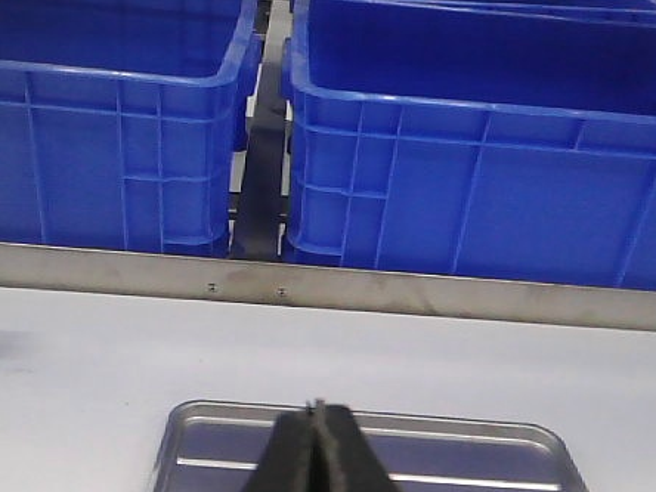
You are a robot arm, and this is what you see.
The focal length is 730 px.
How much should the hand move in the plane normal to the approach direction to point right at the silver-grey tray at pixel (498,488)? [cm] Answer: 10.5 right, 18.9 down
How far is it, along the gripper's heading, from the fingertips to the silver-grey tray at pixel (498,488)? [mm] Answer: 241
